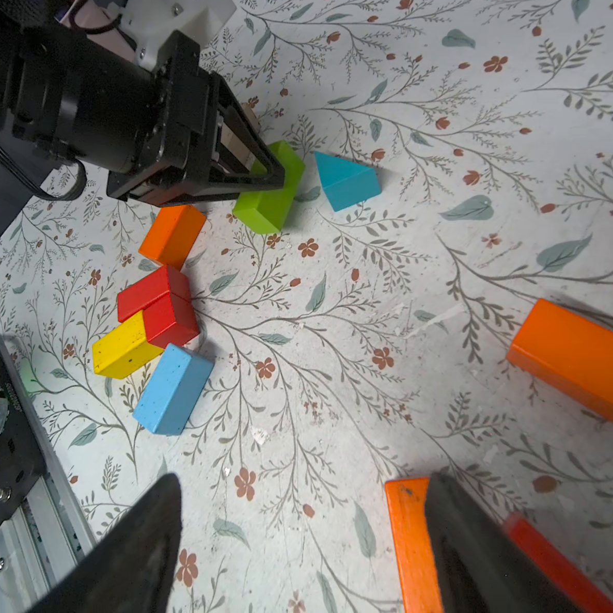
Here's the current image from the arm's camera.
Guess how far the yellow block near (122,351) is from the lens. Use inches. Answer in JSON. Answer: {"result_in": 11.3}
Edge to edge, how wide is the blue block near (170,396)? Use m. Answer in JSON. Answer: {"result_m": 0.038}
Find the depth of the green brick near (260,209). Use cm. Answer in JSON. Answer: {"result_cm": 25.3}
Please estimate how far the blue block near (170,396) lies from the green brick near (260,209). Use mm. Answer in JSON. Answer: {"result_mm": 142}
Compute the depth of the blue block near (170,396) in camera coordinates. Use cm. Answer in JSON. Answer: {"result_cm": 25.1}
